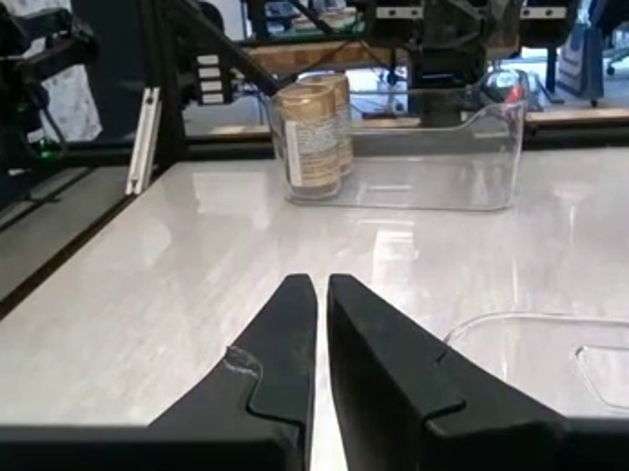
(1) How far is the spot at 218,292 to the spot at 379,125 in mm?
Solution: ~273 millimetres
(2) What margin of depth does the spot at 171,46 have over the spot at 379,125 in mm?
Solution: ~122 millimetres
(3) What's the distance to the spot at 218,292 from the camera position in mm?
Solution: ~469 millimetres
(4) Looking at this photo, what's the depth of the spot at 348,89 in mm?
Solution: ~628 millimetres
